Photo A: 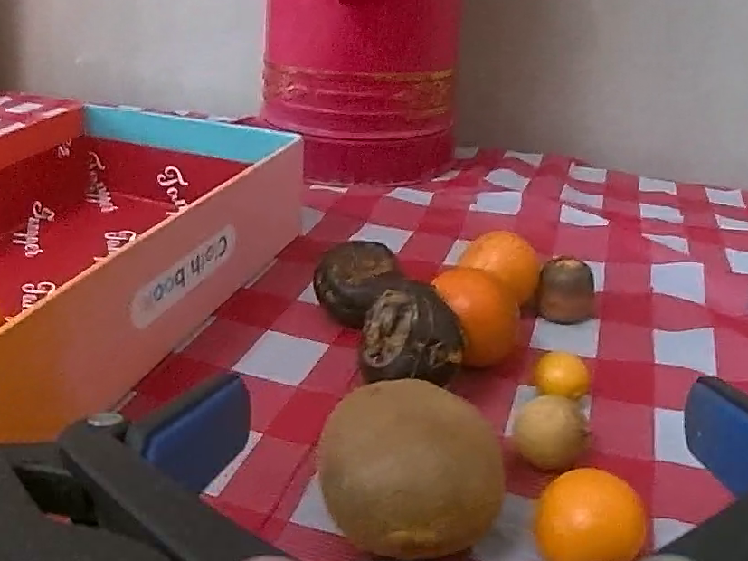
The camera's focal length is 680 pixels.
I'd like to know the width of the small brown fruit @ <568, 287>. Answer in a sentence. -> The width across the small brown fruit @ <568, 287> works out to 2.7 cm.
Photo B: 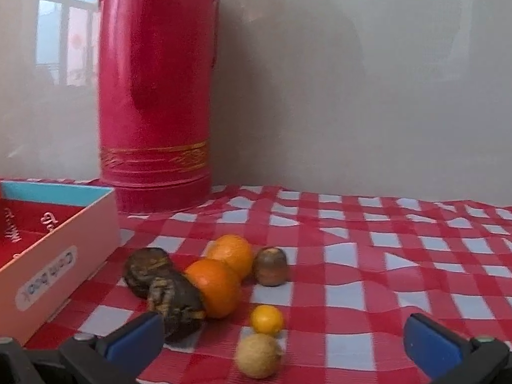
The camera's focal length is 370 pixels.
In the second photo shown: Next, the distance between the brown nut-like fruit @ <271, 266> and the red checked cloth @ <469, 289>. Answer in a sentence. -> Taking depth into account, the brown nut-like fruit @ <271, 266> and the red checked cloth @ <469, 289> are 17.1 cm apart.
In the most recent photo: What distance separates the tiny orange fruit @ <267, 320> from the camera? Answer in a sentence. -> From where the picture was taken, the tiny orange fruit @ <267, 320> is about 22.3 cm away.
